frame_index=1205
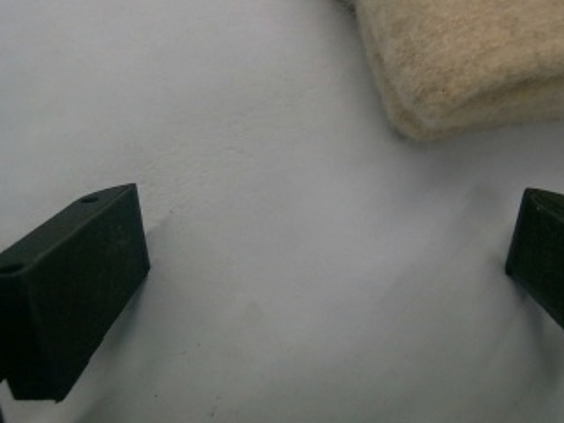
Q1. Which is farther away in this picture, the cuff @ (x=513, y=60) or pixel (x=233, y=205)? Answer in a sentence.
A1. That's pixel (x=233, y=205).

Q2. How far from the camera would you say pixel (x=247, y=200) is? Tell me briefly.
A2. 10.7cm.

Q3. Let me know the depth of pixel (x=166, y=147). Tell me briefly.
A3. Looks like 11.4cm.

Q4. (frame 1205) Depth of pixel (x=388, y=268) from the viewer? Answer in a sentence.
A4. The depth is 9.8cm.

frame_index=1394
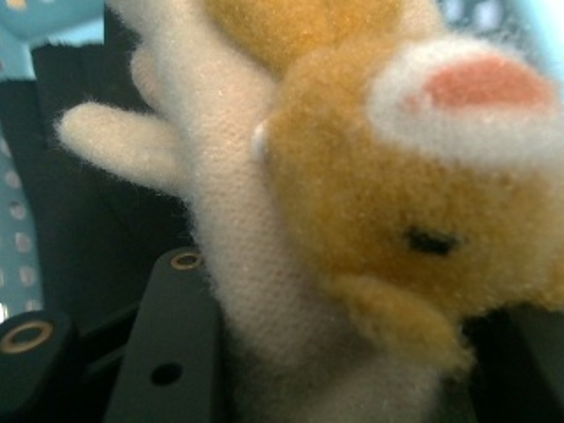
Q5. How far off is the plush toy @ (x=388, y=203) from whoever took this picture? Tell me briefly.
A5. Around 5.9cm.

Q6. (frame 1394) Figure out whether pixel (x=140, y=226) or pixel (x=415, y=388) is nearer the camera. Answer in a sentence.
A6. Pixel (x=415, y=388) sits closer.

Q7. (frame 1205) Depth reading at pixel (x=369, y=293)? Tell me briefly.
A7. 9.6cm, roughly.

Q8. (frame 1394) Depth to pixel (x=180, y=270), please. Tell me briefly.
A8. Looks like 8.0cm.

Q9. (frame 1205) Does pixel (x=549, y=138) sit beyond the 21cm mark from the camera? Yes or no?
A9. No.

